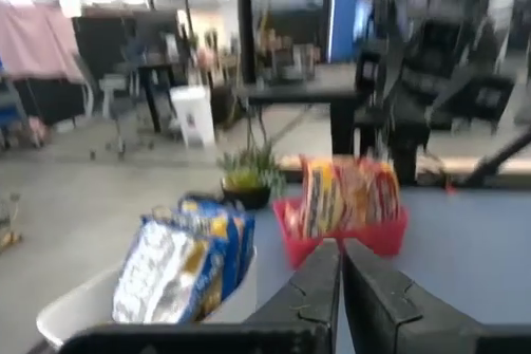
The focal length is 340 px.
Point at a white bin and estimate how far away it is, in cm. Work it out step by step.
Position in the image: (190, 96)
Edge pixels: (188, 86), (196, 140)
Size in pixels = sqrt((196 - 188)^2 + (140 - 86)^2) = 55 px
True size: about 63.4 cm
Depth = focal length * true size / size in pixels = 340 * 63.4 / 55 = 391.9 cm
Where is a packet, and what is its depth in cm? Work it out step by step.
Position in the image: (171, 274)
Edge pixels: (122, 268), (220, 278)
Size in pixels = sqrt((220 - 122)^2 + (278 - 268)^2) = 99 px
True size: about 10.5 cm
Depth = focal length * true size / size in pixels = 340 * 10.5 / 99 = 36.1 cm
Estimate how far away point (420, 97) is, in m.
0.43
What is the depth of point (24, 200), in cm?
288.9
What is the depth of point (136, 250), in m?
0.36
